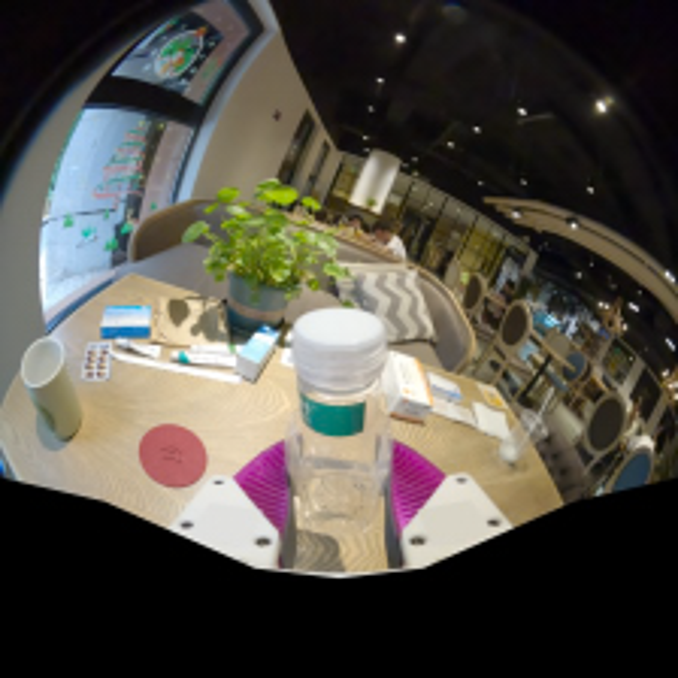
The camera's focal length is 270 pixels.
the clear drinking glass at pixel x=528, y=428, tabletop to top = 10.9 cm
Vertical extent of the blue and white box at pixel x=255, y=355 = 4.1 cm
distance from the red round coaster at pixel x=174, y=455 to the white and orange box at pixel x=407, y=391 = 38.5 cm
